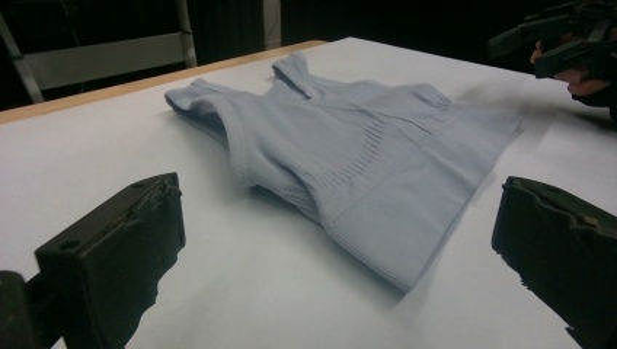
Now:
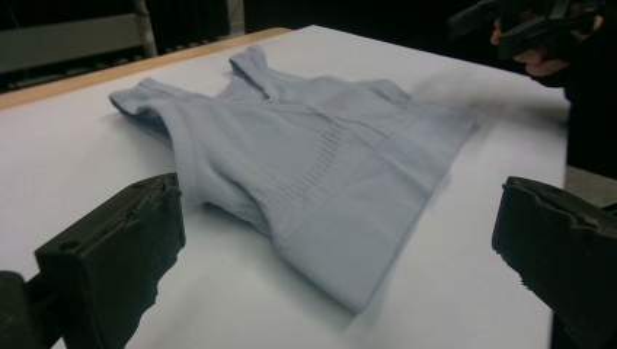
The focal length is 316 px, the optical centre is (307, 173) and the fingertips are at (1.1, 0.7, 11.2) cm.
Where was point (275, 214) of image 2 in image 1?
[323, 196]
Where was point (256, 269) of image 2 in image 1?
[303, 249]
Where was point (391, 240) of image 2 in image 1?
[437, 229]
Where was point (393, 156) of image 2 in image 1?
[436, 151]
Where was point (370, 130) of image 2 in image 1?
[413, 125]
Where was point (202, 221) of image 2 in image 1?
[250, 205]
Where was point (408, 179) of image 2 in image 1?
[451, 174]
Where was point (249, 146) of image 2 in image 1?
[296, 136]
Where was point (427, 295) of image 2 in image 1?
[476, 282]
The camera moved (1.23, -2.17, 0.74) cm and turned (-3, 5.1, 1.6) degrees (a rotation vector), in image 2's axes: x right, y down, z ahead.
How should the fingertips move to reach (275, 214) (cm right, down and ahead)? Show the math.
Same point in image 1: (323, 196)
Lens distortion: small
With the camera's turn undone = (323, 196) rotated by (3, -5.1, -1.6) degrees = (295, 179)
Disparity in y = 179 - 214 = -35 px
Pixels from centre = 179 - 173 = 6 px
Depth = (focal length · move down - pixels from centre · move ahead) / disparity = (316 · (-2.17) - 6 · 0.74) / (-35) = (-685.72 - 4.44) / (-35) = -690.16 / (-35) = 19.7 cm
Right of the camera = (x - centre x) · depth / focal length = (275 - 307) · 19.7 / 316 = -2.0 cm
Down from the camera = (y - centre y) · depth / focal length = (214 - 173) · 19.7 / 316 = 2.6 cm
Offset = (right, down, depth) - fingertips = (-2.0, 2.6, 19.7) - (1.1, 0.7, 11.2) = (-3.1, 1.9, 8.5) cm
Between the fingers? no
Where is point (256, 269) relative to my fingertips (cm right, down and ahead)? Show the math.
Same point in image 1: (303, 249)
Lens distortion: small
With the camera's turn undone = (303, 249) rotated by (3, -5.1, -1.6) degrees = (277, 232)
Disparity in y = 232 - 269 = -37 px
Pixels from centre = 232 - 173 = 59 px
Depth = (focal length · move down - pixels from centre · move ahead) / disparity = (316 · (-2.17) - 59 · 0.74) / (-37) = (-685.72 - 43.66) / (-37) = -729.38 / (-37) = 19.7 cm
Right of the camera = (x - centre x) · depth / focal length = (256 - 307) · 19.7 / 316 = -3.2 cm
Down from the camera = (y - centre y) · depth / focal length = (269 - 173) · 19.7 / 316 = 6.0 cm
Offset = (right, down, depth) - fingertips = (-3.2, 6.0, 19.7) - (1.1, 0.7, 11.2) = (-4.3, 5.3, 8.5) cm
Between the fingers? no
